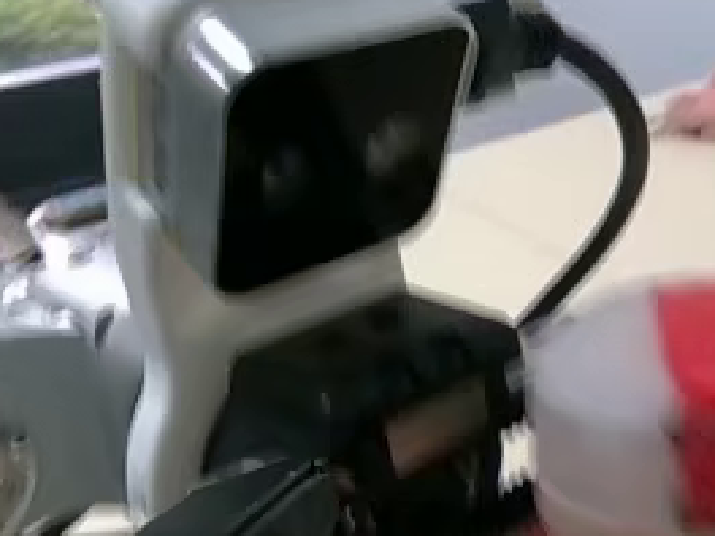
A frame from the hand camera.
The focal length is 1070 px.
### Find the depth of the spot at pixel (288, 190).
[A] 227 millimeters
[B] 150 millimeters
[B] 150 millimeters

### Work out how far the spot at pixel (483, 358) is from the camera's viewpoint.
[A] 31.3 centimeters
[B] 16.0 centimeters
[B] 16.0 centimeters

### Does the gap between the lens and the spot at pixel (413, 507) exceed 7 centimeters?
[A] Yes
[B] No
[A] Yes

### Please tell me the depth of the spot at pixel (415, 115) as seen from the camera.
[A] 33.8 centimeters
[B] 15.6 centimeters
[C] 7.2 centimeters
[B] 15.6 centimeters

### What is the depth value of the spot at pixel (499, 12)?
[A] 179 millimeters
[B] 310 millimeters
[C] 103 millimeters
[A] 179 millimeters

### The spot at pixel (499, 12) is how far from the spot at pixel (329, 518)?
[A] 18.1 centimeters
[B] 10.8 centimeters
[B] 10.8 centimeters

